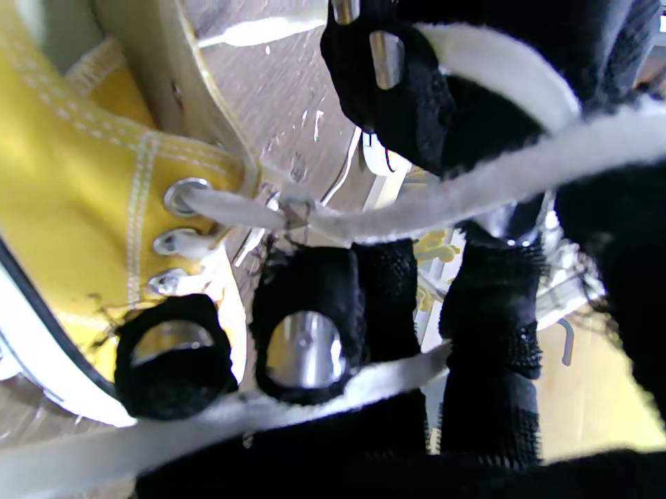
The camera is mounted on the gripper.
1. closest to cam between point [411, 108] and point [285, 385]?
Point [285, 385]
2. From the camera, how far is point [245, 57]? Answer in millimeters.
220 millimetres
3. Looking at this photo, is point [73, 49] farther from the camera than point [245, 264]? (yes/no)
No
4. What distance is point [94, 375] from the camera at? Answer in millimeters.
136 millimetres
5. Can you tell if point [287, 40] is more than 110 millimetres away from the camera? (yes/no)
Yes
